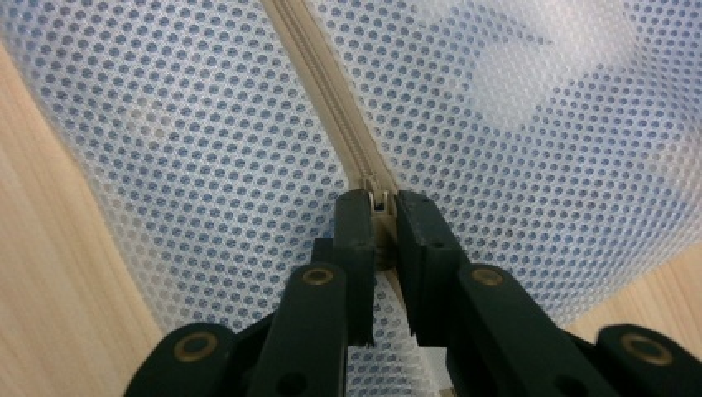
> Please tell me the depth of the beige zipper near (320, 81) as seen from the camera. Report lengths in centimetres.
I'd say 10cm.
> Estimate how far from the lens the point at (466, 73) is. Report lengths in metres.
Looks like 0.11m.
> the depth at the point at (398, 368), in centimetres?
Roughly 9cm from the viewpoint.
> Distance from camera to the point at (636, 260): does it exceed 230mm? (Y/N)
N
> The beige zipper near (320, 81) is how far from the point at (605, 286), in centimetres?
Estimated: 10cm.
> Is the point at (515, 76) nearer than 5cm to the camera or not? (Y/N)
N
